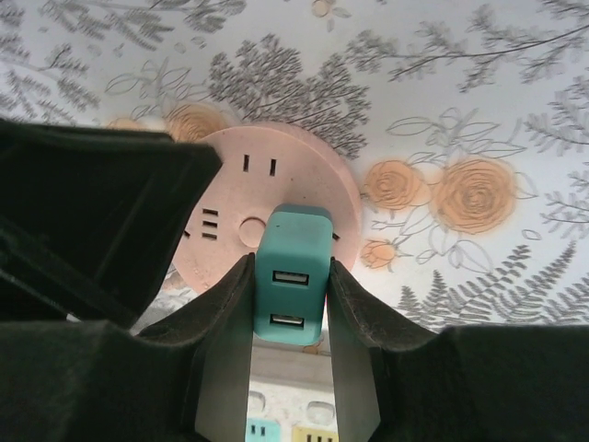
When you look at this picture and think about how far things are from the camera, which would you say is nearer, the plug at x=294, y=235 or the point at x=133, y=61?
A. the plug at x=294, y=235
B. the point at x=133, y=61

A.

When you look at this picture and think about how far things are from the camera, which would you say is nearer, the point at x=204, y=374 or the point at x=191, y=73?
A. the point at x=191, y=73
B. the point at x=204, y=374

B.

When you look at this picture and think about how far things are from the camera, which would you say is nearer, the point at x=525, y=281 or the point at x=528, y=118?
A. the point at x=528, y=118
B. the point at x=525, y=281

A.

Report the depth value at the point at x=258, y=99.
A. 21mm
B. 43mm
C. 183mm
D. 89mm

C.

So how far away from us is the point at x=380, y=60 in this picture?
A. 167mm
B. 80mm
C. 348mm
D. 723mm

A.

